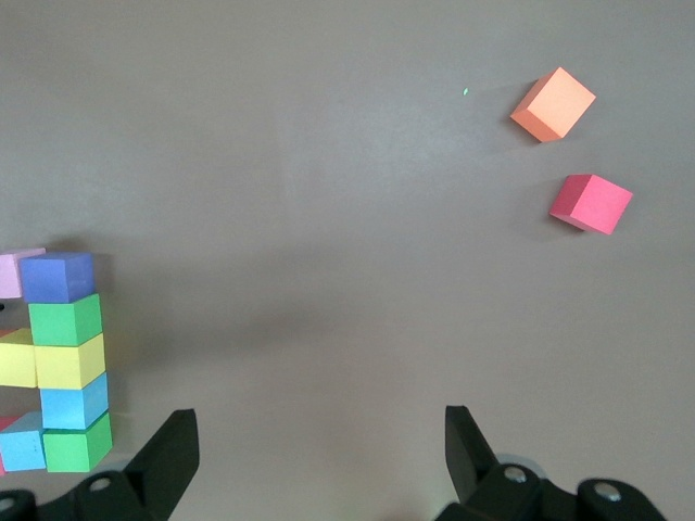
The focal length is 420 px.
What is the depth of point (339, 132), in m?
0.576
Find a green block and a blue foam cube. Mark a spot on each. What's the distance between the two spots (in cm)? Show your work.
Green block: pixel (59, 325), depth ≈ 55.2 cm
Blue foam cube: pixel (59, 277), depth ≈ 54.2 cm
Gap in the image plane ≈ 6.4 cm
Depth gap = 55.2 - 54.2 = 1.0 cm
Distance = √(gap in the image plane² + depth gap²) = √(6.4² + 1.0²) = 6.5 cm
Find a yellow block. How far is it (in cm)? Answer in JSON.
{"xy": [63, 368], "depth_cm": 56.3}
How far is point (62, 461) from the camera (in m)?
0.586
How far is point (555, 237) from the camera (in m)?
0.602
